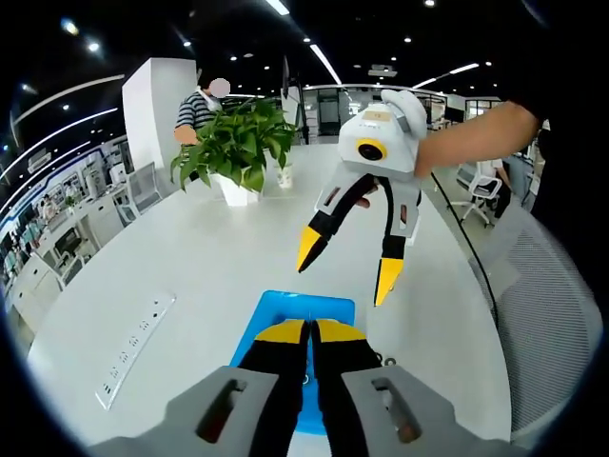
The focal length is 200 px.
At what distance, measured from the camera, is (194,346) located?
0.752 ft

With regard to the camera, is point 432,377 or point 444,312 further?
point 444,312

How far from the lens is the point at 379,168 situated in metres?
0.183

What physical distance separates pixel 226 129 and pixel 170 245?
0.361m

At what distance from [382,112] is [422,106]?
0.130 ft

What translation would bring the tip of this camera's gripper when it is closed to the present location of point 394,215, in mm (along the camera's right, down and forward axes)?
(80, -72, 67)

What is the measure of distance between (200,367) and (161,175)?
3.018 meters

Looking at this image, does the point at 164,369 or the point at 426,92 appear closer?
the point at 164,369

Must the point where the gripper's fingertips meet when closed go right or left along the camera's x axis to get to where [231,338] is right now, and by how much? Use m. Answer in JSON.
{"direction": "left", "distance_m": 0.115}

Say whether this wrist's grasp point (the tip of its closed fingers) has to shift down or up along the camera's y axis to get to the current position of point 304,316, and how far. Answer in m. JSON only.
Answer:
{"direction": "down", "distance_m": 0.066}

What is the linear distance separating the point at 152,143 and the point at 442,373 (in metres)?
3.459

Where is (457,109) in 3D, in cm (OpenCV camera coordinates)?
(360.6, -288.2, 320.0)

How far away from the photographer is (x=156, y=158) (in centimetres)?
223.0

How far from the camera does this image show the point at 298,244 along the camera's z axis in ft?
1.429

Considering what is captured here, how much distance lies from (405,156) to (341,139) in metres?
0.062

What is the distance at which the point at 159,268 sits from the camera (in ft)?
1.277

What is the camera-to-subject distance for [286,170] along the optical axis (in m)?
0.704

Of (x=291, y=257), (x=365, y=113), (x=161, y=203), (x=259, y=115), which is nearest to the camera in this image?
(x=365, y=113)

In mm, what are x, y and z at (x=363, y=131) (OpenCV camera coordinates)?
(46, -81, 149)

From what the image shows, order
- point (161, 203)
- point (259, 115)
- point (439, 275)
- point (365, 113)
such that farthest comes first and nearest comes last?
point (161, 203) > point (259, 115) > point (439, 275) > point (365, 113)

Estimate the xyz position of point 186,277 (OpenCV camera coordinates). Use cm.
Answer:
(-25.6, 10.2, 36.1)

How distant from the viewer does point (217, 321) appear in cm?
27.3

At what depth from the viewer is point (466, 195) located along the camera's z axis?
2.229 meters

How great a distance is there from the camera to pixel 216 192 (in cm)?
79.8

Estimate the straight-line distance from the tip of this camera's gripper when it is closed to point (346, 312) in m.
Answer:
0.136

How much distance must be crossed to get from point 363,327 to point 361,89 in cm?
637.0
